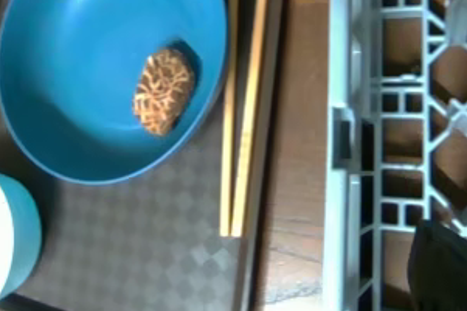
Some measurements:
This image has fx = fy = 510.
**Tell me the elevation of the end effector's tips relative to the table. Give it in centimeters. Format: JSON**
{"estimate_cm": 25.3}

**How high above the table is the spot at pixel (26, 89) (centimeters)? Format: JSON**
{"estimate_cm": 3.1}

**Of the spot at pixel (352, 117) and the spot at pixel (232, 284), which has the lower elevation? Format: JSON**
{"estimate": "spot at pixel (232, 284)"}

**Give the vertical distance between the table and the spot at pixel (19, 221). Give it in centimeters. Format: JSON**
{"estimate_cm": 3.6}

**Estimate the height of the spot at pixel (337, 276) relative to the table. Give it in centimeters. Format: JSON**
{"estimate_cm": 9.6}

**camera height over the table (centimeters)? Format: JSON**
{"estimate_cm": 34.3}

